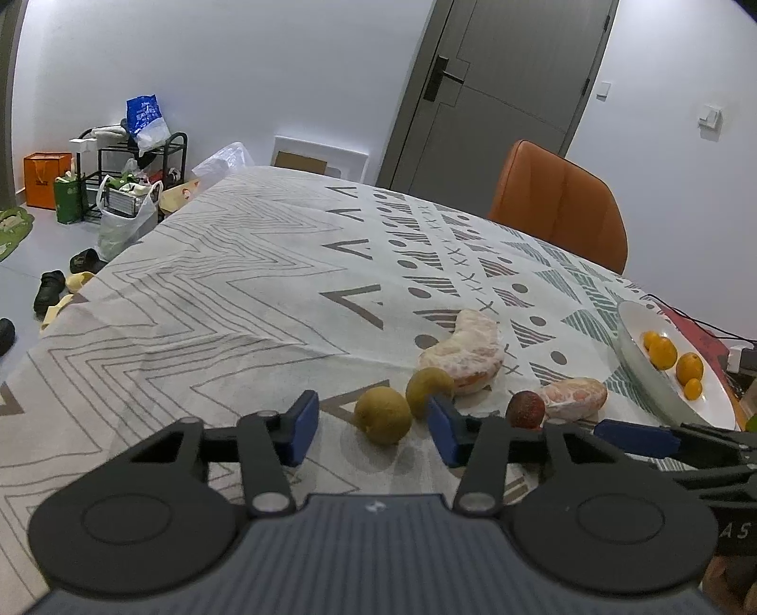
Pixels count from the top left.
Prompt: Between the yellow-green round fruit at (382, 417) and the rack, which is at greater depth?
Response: rack

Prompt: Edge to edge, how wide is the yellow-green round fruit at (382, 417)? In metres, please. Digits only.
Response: 0.027

